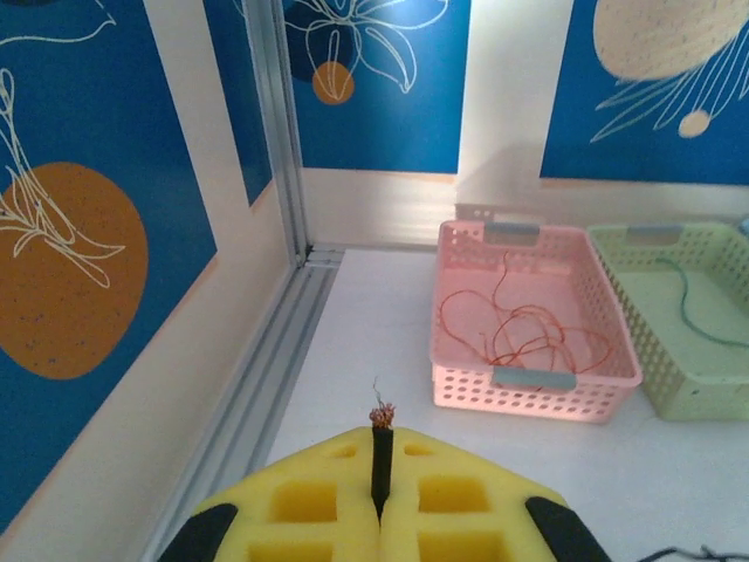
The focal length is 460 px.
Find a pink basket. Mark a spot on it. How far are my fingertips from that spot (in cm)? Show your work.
Where the fingertips would meet: at (383, 451), depth ≈ 9.4 cm
Pink basket: at (555, 275), depth ≈ 69.5 cm
Ahead = object depth − fingertip depth = 69.5 − 9.4 = 60.1 cm
Right of the fingertips ≈ 27.1 cm
Down from the fingertips ≈ -4.2 cm
Straight-line distance = √(ahead² + right² + down²) = √(60.1² + 27.1² + (-4.2)²) = 66.1 cm
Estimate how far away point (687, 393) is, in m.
0.456
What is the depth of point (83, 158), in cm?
35.0
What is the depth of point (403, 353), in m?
0.594
